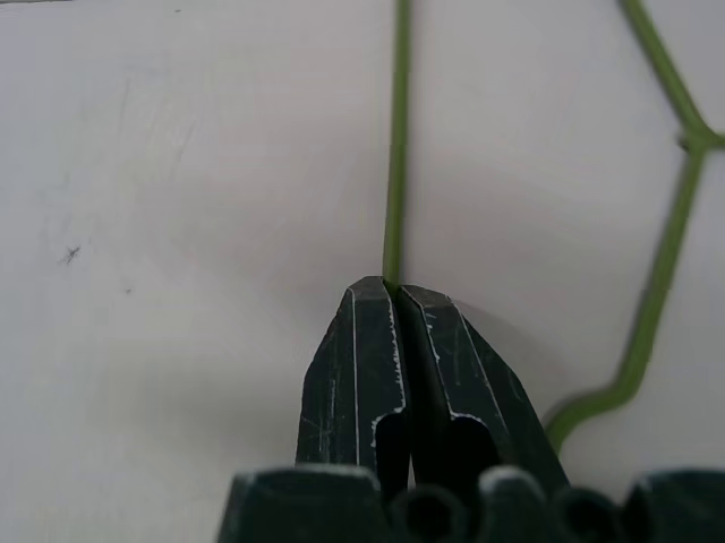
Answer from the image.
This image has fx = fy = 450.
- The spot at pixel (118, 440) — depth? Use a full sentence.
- Looking through the camera, the spot at pixel (118, 440) is about 9.8 centimetres away.
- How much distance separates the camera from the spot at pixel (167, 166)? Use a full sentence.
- The depth of the spot at pixel (167, 166) is 11.8 centimetres.
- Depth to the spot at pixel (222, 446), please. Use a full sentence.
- The distance between the lens and the spot at pixel (222, 446) is 9.7 centimetres.
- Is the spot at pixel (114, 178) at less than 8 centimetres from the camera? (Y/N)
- N
